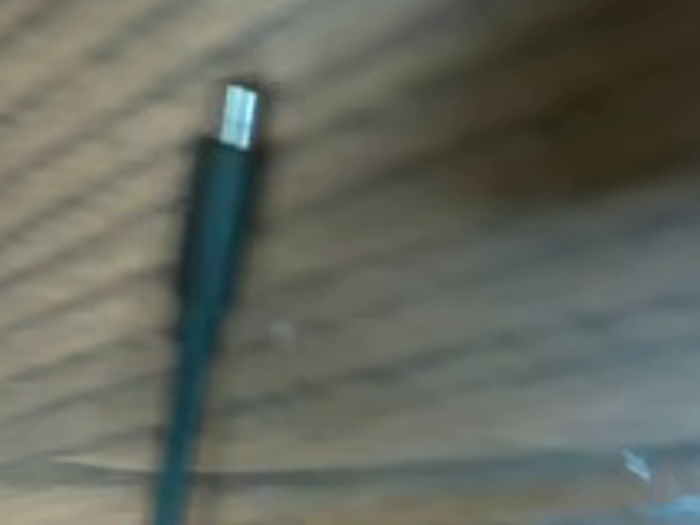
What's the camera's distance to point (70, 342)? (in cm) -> 15.6 cm
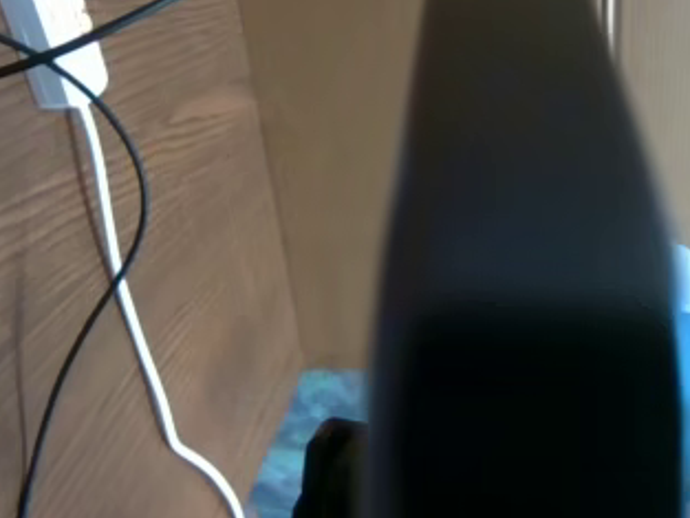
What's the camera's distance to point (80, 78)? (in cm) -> 51.4 cm
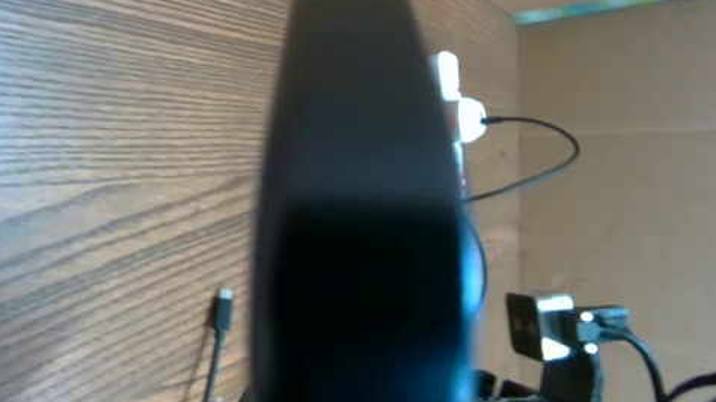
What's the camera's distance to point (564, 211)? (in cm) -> 94.9 cm
